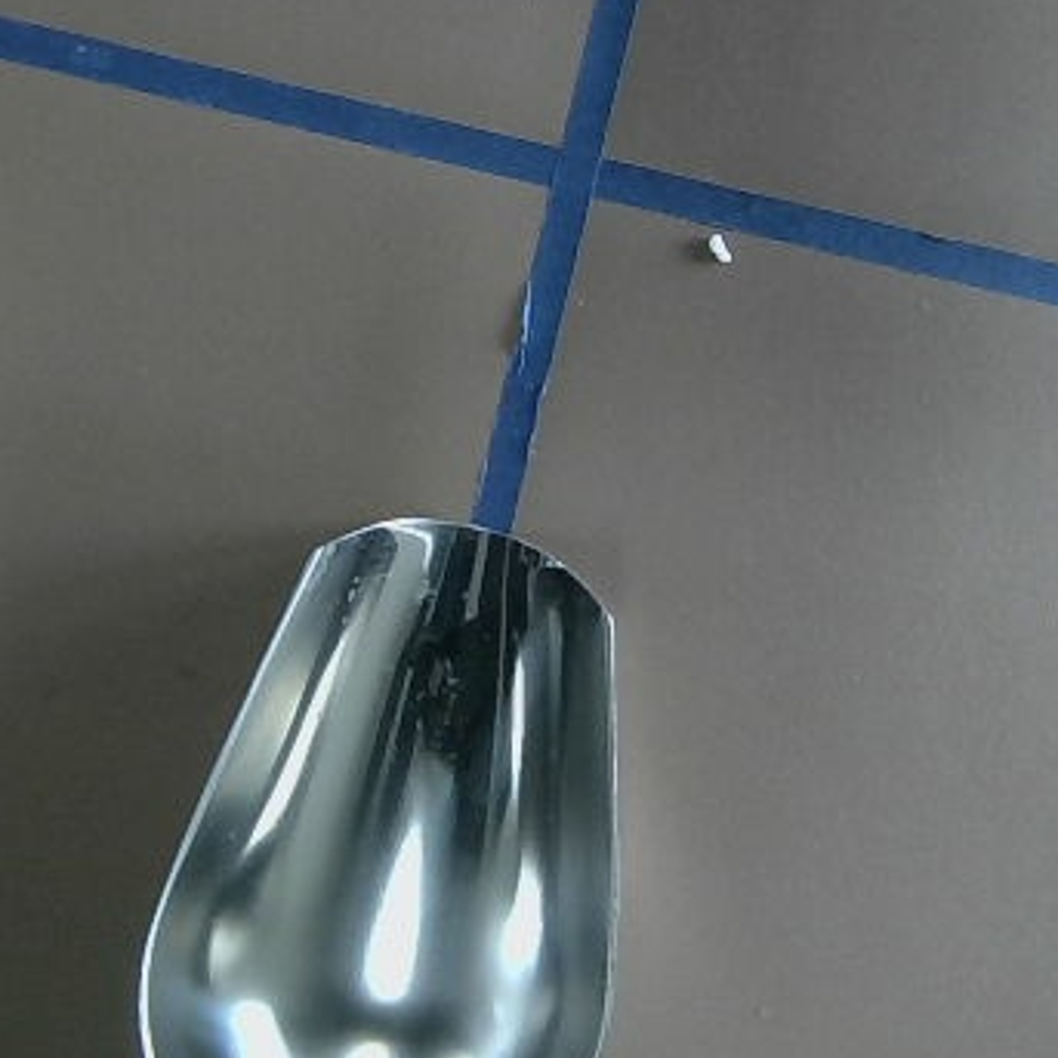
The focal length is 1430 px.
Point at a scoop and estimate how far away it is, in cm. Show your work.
Position in the image: (374, 985)
Edges: (180, 855), (615, 855)
Apparent size = 615 - 180 = 435 px
Physical size: about 9.5 cm
Distance from the camera = focal length * physical size / apparent size = 1430 * 9.5 / 435 = 31.2 cm
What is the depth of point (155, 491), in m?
0.338
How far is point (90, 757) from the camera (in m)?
0.335
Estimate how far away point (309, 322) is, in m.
0.341
